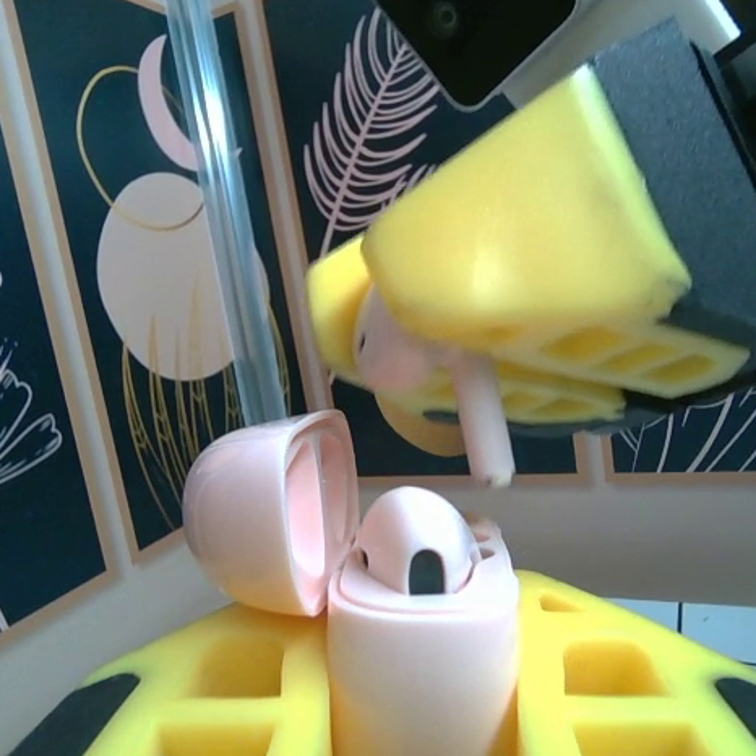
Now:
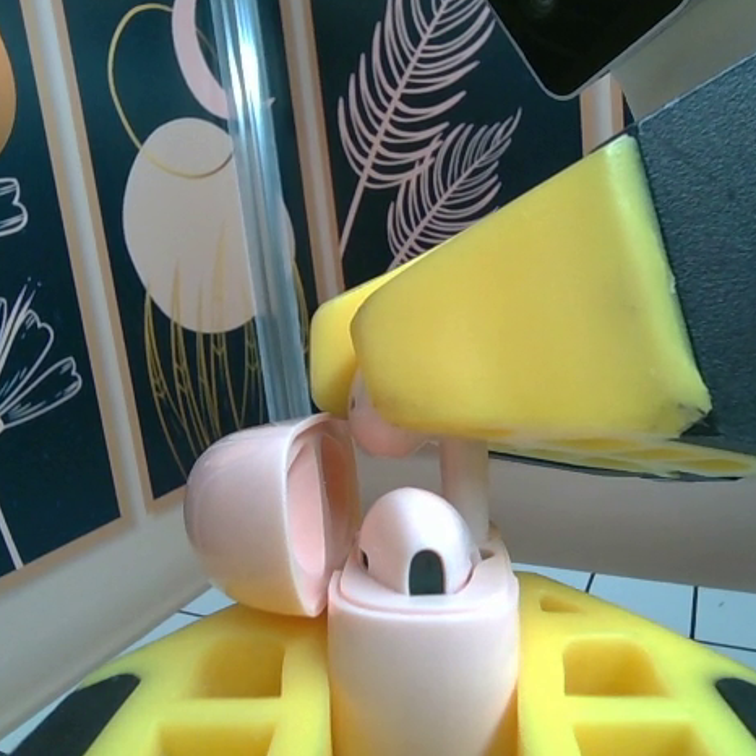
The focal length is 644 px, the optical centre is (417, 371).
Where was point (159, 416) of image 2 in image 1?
[141, 466]
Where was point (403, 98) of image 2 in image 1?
[366, 143]
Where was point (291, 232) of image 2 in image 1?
[264, 277]
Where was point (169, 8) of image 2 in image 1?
[135, 70]
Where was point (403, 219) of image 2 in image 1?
hidden
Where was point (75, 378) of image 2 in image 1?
[55, 435]
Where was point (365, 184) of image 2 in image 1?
[334, 226]
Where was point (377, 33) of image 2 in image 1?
[337, 83]
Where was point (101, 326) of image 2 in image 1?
[79, 382]
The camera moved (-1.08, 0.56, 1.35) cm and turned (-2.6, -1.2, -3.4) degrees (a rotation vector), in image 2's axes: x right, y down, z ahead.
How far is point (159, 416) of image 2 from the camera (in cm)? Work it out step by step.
Same point in image 1: (141, 466)
Lens distortion: small
Without the rotation = (141, 466) rotated by (2.6, 1.2, 3.4) degrees = (154, 420)
Shift in x = 154 - 159 = -5 px, too small to triangulate
Estimated depth: about 70.2 cm
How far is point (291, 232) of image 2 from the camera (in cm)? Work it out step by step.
Same point in image 1: (264, 277)
Lens distortion: small
Without the rotation = (264, 277) rotated by (2.6, 1.2, 3.4) degrees = (284, 239)
Shift in x = 284 - 291 = -7 px, too small to triangulate
Estimated depth: about 83.8 cm
